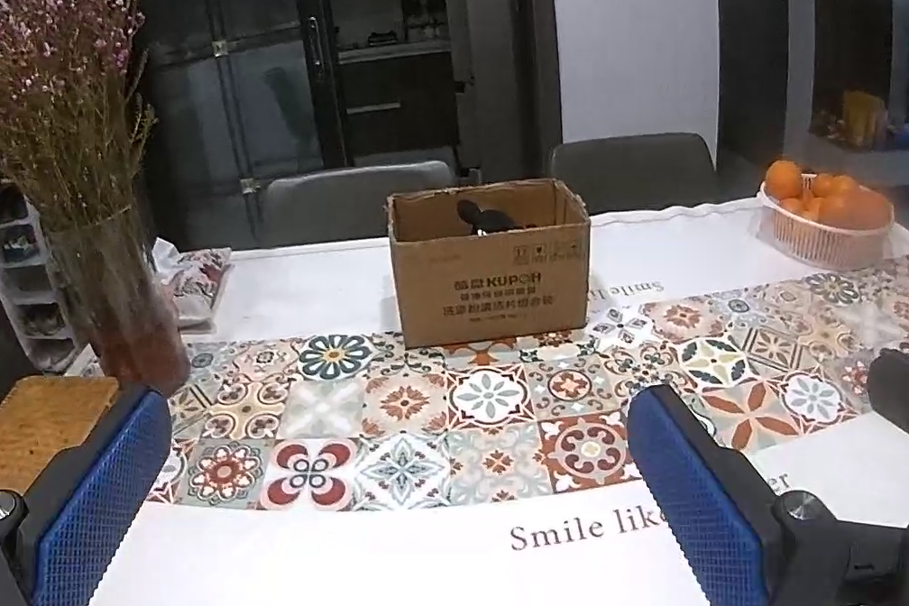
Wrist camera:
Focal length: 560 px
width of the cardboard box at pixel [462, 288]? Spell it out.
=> Twenty-three centimetres
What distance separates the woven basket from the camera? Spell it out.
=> Sixty-eight centimetres
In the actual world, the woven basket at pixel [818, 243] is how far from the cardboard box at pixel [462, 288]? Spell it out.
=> Fifty-eight centimetres
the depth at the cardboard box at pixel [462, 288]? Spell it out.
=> Sixty-four centimetres
